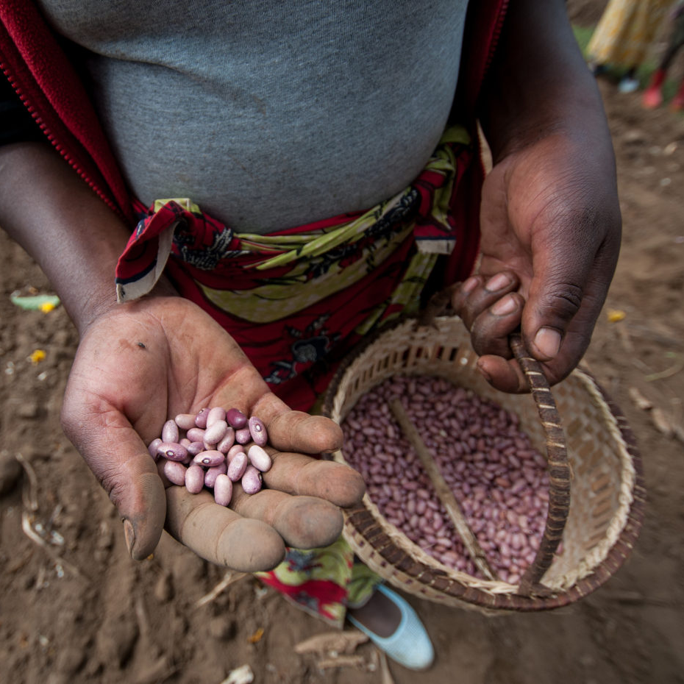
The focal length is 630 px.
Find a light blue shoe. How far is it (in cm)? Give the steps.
Position in the image: (403, 635)
Edge pixels: (377, 588), (426, 668)
Size in the image = sqrt((426 - 377)^2 + (668 - 588)^2) = 94 px
Physical size: about 15.0 cm
Distance = focal length * physical size / size in the image = 630 * 15.0 / 94 = 100.5 cm
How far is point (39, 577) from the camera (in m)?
1.05
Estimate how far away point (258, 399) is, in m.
0.70
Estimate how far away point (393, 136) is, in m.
0.70
